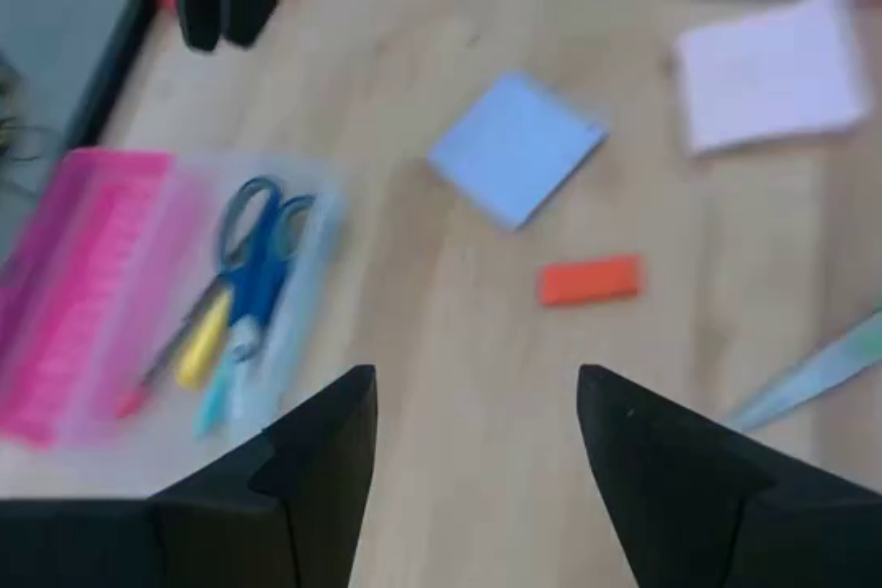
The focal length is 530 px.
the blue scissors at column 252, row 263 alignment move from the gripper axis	Left by 12.3 centimetres, down by 3.6 centimetres.
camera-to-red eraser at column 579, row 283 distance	27.3 centimetres.
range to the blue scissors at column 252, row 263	32.9 centimetres.
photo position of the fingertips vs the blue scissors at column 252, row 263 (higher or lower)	Lower.
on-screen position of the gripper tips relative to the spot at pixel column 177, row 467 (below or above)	Above.
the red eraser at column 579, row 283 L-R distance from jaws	Right by 6.5 centimetres.
